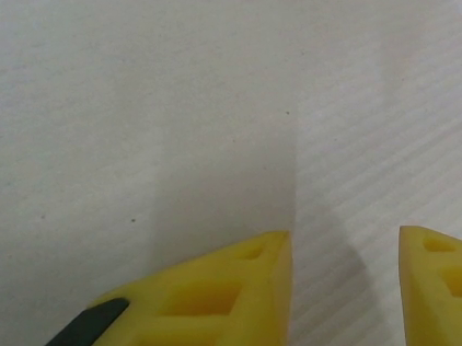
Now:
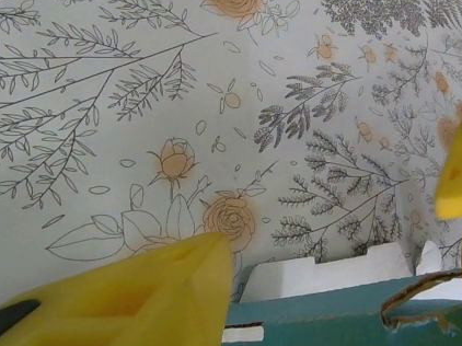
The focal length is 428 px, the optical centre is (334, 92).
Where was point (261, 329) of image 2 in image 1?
moved
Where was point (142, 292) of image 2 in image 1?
on the gripper
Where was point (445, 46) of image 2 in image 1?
out of view
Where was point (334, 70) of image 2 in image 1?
out of view
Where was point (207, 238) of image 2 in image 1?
on the gripper
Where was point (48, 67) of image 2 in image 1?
out of view
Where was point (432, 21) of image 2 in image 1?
out of view
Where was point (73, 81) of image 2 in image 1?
out of view
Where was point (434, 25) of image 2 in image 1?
out of view
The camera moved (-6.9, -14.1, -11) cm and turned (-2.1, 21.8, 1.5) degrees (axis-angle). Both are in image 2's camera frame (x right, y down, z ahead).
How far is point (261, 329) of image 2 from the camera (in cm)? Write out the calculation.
Same point in image 1: it moved, so can't triangulate
Depth by eye ≈ 10.9 cm
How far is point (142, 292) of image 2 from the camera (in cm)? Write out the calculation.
Same point in image 1: it moves with the camera, so can't triangulate
Depth by eye ≈ 7.3 cm
